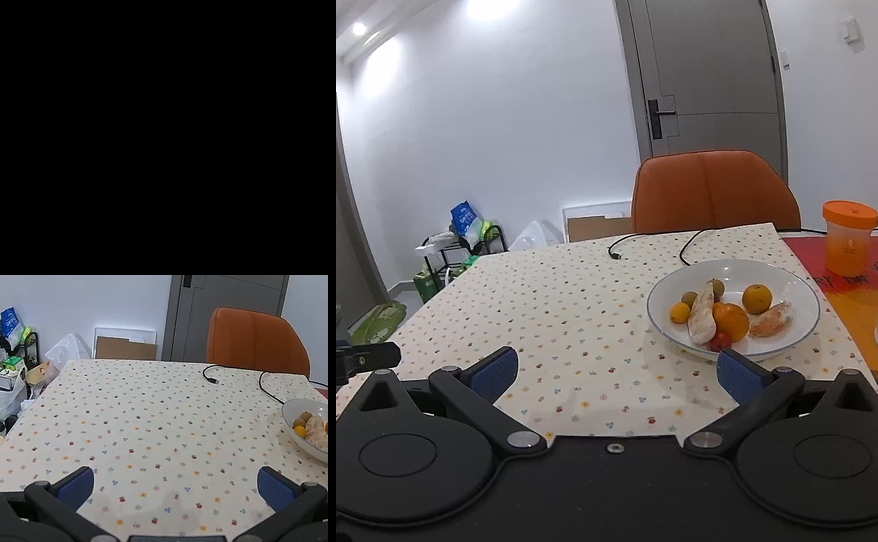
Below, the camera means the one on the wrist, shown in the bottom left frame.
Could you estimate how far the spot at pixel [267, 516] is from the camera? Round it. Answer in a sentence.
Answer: Relative to the camera, the spot at pixel [267, 516] sits at a depth of 26 cm.
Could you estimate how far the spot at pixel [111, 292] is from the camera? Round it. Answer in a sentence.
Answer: Relative to the camera, the spot at pixel [111, 292] sits at a depth of 163 cm.
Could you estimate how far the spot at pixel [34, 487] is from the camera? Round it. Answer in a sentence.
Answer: Relative to the camera, the spot at pixel [34, 487] sits at a depth of 9 cm.
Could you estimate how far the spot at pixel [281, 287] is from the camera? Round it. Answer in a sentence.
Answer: Relative to the camera, the spot at pixel [281, 287] sits at a depth of 162 cm.
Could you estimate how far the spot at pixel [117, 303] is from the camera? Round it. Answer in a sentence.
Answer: Relative to the camera, the spot at pixel [117, 303] sits at a depth of 168 cm.
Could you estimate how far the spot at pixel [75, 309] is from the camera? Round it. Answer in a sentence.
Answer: Relative to the camera, the spot at pixel [75, 309] sits at a depth of 168 cm.
